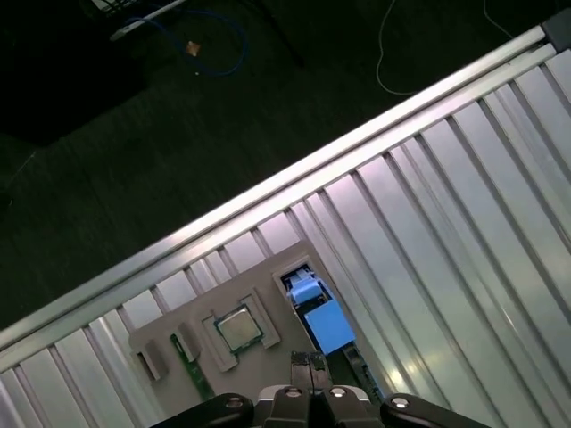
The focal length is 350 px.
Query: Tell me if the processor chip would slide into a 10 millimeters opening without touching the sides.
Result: nope
